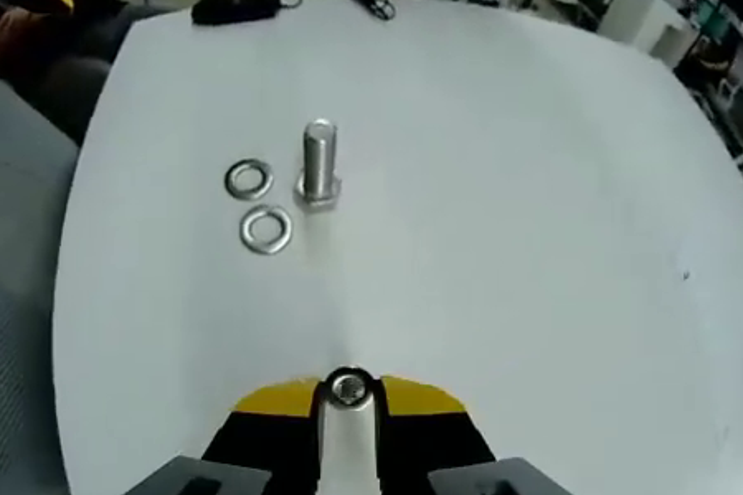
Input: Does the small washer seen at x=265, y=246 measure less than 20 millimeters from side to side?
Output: No.
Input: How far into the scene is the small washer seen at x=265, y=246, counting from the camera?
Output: ~227 millimeters.
